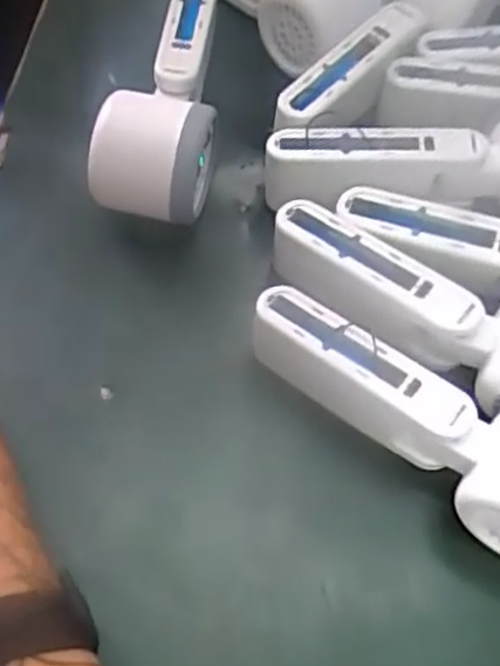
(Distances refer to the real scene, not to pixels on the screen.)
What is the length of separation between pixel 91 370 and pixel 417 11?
255 millimetres

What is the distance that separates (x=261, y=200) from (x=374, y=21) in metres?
0.109

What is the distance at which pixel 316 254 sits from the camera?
37.6 cm

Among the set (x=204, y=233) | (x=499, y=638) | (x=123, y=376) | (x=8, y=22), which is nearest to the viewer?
(x=499, y=638)

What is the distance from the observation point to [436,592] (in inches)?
13.25

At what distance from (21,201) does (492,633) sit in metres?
0.310

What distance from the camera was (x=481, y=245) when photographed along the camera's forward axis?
37.9 centimetres

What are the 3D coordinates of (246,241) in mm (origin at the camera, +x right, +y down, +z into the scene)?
(-2, -48, 419)

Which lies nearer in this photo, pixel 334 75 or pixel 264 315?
pixel 264 315

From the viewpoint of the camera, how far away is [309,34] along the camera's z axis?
43.4 centimetres

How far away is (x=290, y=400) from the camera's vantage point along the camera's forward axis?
36.6cm

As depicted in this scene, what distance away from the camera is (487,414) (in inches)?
13.82

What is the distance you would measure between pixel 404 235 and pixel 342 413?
89mm

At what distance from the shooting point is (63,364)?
1.238 ft

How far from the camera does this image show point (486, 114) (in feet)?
1.361

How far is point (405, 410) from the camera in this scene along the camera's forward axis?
1.096 ft

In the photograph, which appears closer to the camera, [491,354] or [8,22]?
[491,354]

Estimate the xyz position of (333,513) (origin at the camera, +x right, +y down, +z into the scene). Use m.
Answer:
(0.035, 0.078, 0.346)

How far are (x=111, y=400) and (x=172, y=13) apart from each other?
0.206 m

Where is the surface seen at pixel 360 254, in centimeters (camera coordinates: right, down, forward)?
(5.0, -3.6, 37.6)

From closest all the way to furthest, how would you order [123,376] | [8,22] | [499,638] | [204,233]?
[499,638] → [123,376] → [204,233] → [8,22]

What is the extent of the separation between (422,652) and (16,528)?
0.172m
